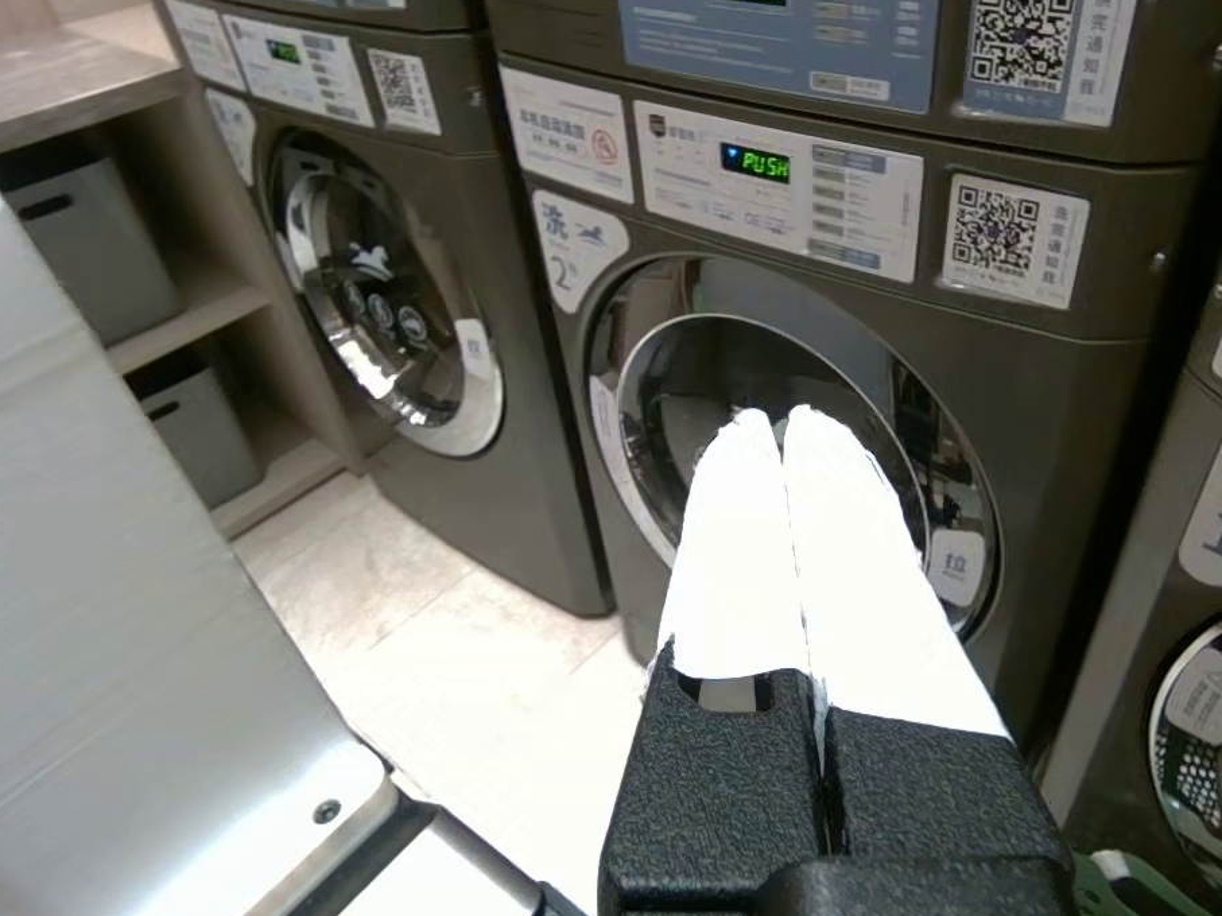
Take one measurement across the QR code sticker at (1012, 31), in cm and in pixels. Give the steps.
Real size ≈ 6.1 cm
Edges: (973, 26), (1069, 40)
Size in pixels = √((1069 - 973)² + (40 - 26)²) = 97 px
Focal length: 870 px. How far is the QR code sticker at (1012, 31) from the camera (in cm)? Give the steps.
Depth = focal length · real size / size in pixels = 870 · 6.1 / 97 = 54.7 cm
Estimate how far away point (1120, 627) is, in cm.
78.3
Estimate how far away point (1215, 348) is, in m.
0.584
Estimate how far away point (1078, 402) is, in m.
0.694
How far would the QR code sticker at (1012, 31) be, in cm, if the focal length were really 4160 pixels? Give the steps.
Depth = focal length · real size / size in pixels = 4160 · 6.1 / 97 = 261.6 cm
